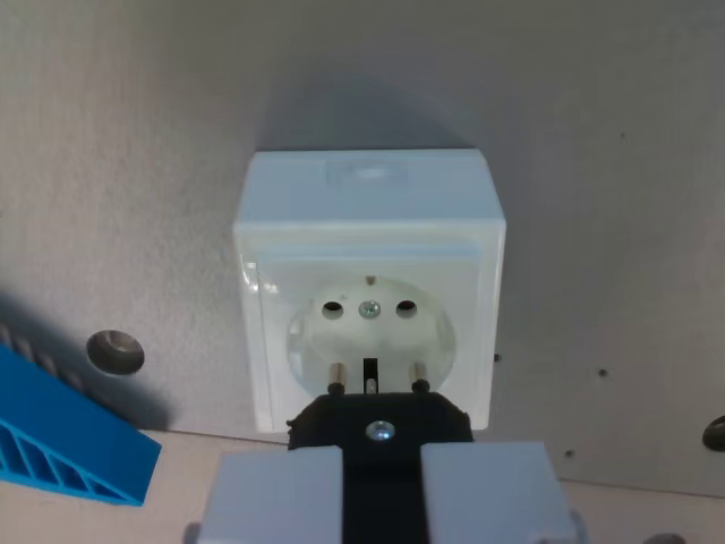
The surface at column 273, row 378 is 48 mm above the table.
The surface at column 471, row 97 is 0 mm above the table.
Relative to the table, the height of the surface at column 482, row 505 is 116 mm.
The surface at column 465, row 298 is 47 mm above the table.
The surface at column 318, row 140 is 0 mm above the table.
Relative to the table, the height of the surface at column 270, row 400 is 48 mm.
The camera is 186 mm above the table.
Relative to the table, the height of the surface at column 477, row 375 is 48 mm.
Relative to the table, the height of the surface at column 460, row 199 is 32 mm.
